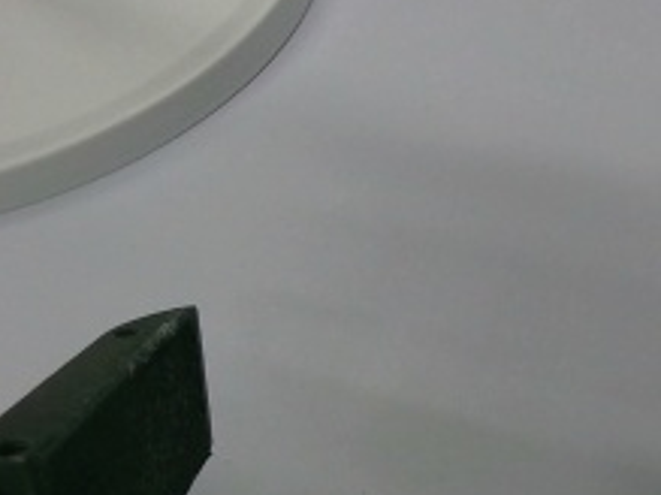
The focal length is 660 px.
Depth estimate for the surface at <227, 481>, please. (in m) Leave out the unit.
0.119
Depth estimate for the surface at <125, 173>, please. (in m) Leave out the unit.
0.167
Depth estimate for the surface at <496, 125>, please. (in m) Leave out the unit.
0.160
